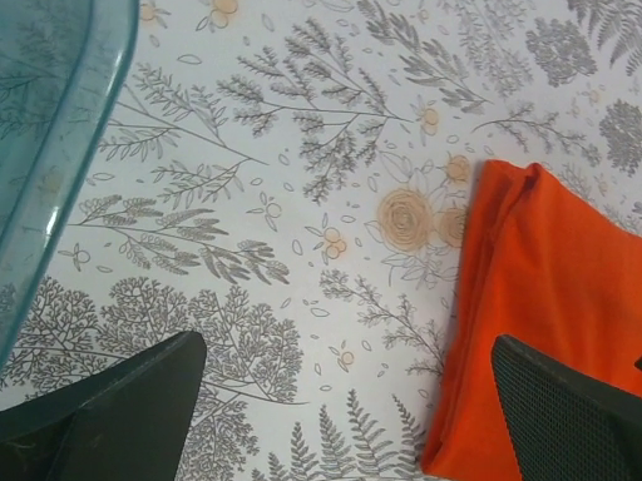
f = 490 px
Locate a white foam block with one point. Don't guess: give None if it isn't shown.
None
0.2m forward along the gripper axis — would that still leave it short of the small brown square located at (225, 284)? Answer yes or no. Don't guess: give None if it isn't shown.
None
